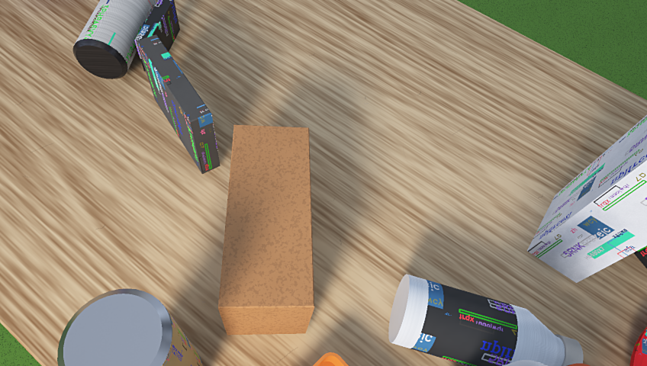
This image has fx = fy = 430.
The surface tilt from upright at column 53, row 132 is 90°.
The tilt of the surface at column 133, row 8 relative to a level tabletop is 44°.
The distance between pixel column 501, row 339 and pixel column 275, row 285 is 17.0 cm.
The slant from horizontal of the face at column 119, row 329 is 0°.
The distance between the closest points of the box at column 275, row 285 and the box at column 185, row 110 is 2.1 cm.
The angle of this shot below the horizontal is 58°.
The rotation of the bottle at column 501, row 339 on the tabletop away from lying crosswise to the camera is 15°.
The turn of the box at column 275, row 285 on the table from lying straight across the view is 88°.
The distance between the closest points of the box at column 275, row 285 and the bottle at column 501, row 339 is 6.6 cm.
